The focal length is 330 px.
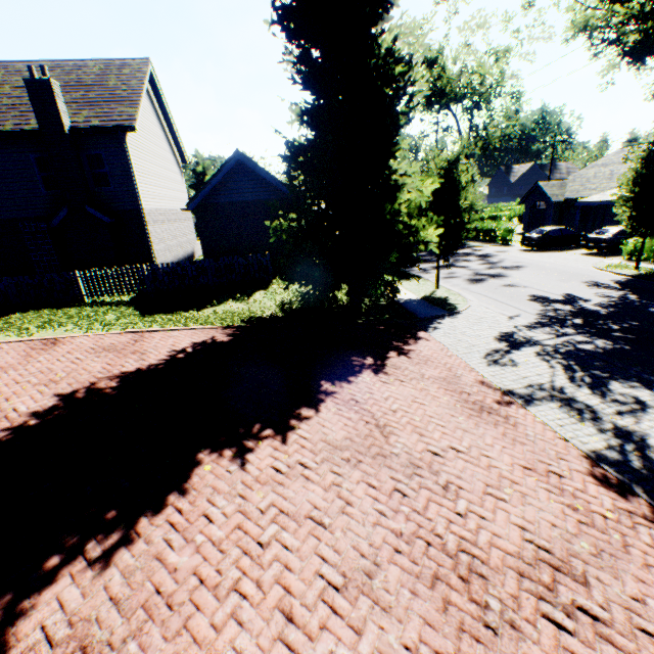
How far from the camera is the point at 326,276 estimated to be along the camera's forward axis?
11.3 metres

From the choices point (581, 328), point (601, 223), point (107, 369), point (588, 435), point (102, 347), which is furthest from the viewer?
point (601, 223)

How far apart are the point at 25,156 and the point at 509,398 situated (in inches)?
829

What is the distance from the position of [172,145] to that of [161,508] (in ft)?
81.6

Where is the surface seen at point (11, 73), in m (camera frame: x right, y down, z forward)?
(-15.97, -12.86, 16.56)

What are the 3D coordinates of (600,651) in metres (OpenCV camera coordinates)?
(2.57, 3.05, 3.08)

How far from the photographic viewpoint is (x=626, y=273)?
1664 centimetres

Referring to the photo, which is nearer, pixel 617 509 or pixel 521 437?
pixel 617 509

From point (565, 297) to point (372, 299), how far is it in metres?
8.16

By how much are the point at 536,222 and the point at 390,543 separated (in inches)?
1707

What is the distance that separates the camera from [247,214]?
16766 millimetres

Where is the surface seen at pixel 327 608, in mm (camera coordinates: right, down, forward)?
(5, 2854, 3314)

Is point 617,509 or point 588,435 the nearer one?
point 617,509

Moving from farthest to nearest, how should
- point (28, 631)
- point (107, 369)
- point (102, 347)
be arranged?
point (102, 347) → point (107, 369) → point (28, 631)

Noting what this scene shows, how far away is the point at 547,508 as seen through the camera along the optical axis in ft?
15.1

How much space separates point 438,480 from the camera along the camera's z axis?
5008 mm

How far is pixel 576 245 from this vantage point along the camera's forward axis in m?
25.4

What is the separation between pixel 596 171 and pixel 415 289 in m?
31.8

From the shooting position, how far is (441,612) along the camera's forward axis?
3.33 m

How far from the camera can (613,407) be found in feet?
22.1

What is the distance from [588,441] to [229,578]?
20.7ft

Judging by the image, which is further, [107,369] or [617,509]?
[107,369]

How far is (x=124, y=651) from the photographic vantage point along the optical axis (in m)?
2.92
